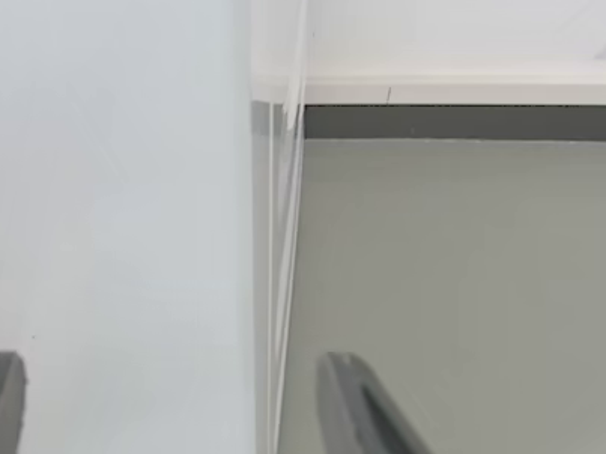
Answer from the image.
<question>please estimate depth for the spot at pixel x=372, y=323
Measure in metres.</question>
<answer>approximately 0.683 metres</answer>
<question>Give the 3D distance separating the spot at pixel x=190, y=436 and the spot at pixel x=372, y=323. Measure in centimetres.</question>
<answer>approximately 39.7 centimetres</answer>
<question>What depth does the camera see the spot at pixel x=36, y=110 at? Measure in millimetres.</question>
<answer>approximately 201 millimetres</answer>
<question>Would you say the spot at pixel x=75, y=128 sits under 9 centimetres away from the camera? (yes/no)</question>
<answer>no</answer>
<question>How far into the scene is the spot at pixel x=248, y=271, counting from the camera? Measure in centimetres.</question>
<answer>approximately 24.1 centimetres</answer>
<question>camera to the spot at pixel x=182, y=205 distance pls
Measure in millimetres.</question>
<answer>approximately 221 millimetres</answer>
